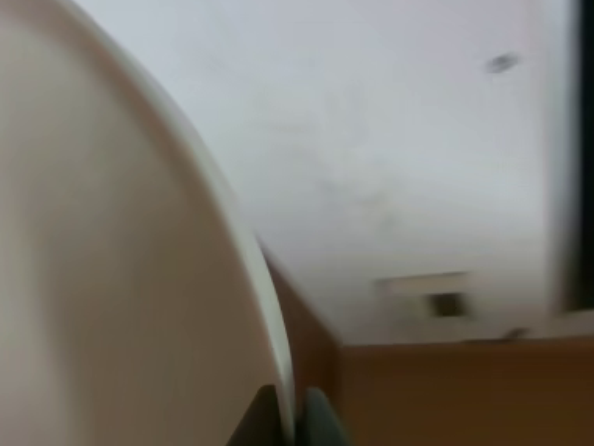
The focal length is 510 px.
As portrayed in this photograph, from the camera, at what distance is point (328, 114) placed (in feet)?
1.621

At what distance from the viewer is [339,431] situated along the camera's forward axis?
7.4cm

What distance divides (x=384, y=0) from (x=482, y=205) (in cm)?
28.1

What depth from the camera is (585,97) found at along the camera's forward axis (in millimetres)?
446

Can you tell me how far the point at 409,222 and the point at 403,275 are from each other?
0.127 meters

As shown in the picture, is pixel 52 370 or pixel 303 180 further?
pixel 303 180

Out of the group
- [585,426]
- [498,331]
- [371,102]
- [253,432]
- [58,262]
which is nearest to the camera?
[253,432]

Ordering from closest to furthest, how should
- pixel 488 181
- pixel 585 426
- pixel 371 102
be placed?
pixel 371 102 < pixel 488 181 < pixel 585 426

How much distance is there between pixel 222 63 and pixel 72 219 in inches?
14.29

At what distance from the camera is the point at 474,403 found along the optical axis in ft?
2.564

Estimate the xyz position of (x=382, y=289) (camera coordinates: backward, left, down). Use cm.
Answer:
(-76.6, -12.9, 10.0)

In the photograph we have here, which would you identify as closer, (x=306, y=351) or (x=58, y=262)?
(x=58, y=262)

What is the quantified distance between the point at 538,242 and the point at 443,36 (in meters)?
0.330

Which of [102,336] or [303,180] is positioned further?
[303,180]

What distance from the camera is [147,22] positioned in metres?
0.429

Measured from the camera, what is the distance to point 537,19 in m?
0.393

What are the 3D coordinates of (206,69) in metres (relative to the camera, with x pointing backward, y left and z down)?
(-0.463, 0.083, -0.141)

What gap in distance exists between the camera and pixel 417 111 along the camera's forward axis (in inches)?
18.86

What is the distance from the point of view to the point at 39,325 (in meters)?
0.130

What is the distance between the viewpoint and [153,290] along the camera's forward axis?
121mm

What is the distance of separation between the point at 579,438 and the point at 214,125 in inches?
25.37

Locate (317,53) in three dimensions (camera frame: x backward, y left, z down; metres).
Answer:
(-0.439, -0.017, -0.146)

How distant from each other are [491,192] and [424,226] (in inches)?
3.73
